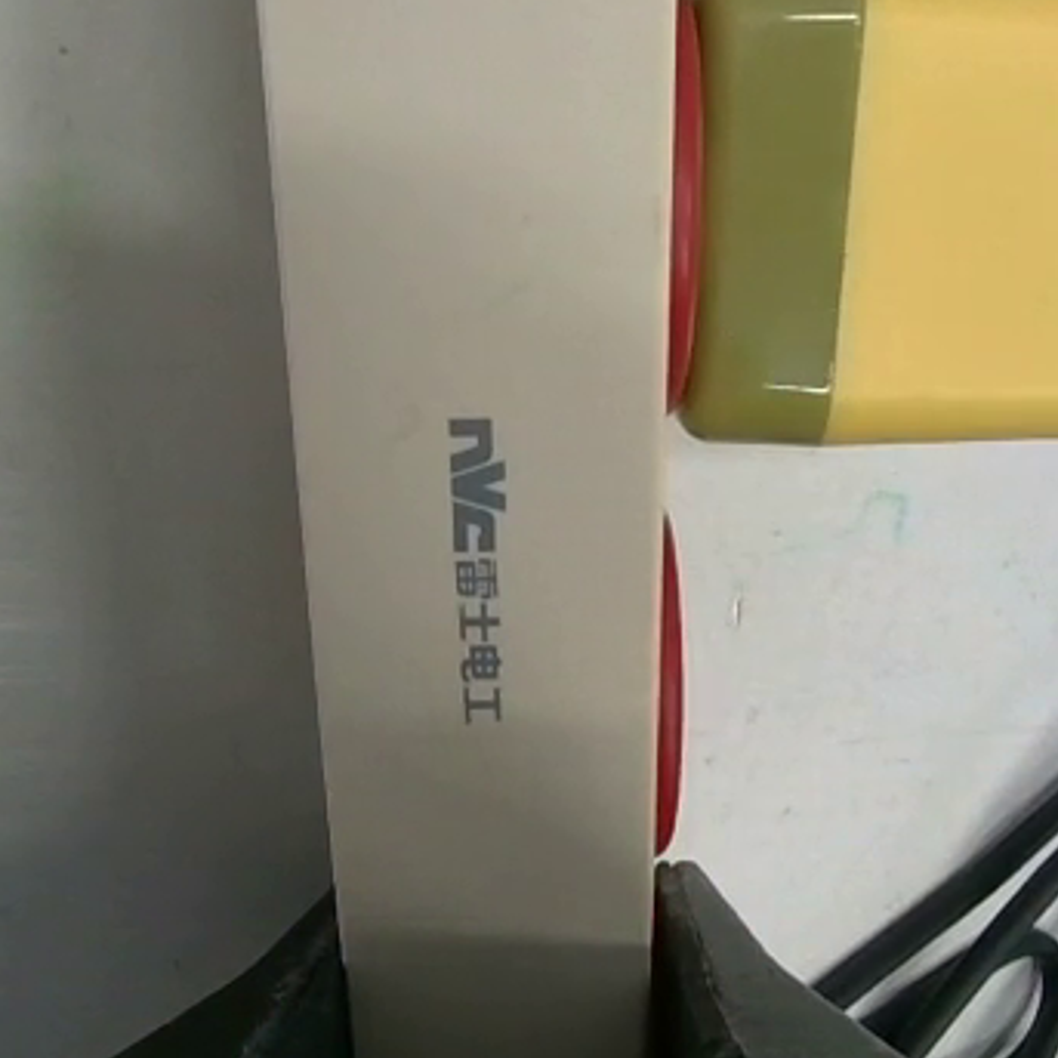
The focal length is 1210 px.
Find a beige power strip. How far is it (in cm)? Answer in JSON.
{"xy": [470, 84], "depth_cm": 8.2}
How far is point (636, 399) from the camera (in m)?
0.090
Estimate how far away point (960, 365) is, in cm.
10.9
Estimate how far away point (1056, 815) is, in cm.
26.7
